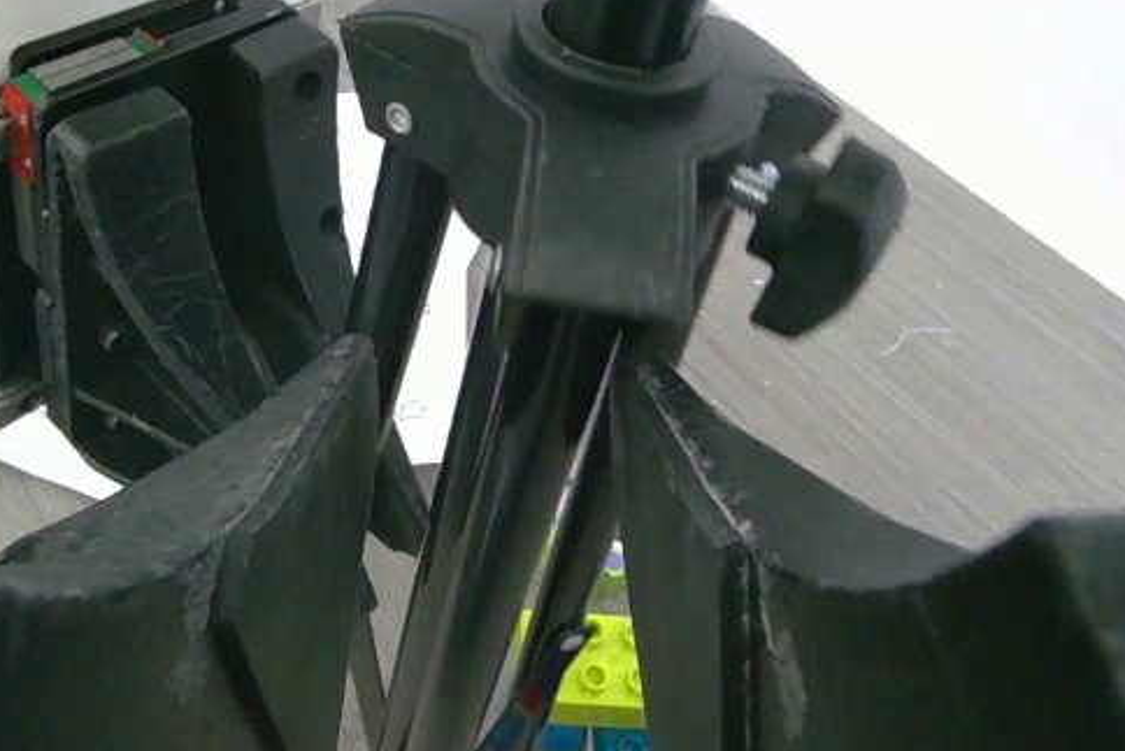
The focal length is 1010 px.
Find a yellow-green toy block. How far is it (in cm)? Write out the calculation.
Location: (600, 698)
Endpoints: (598, 725), (604, 616)
Size in the image = sqrt((604 - 598)**2 + (725 - 616)**2) = 109 px
True size ~ 3.4 cm
Distance = focal length * true size / size in the image = 1010 * 3.4 / 109 = 31.5 cm
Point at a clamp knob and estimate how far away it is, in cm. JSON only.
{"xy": [828, 210], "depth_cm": 13.1}
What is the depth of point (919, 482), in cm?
49.9
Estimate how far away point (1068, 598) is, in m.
0.04
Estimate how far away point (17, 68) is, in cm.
17.7
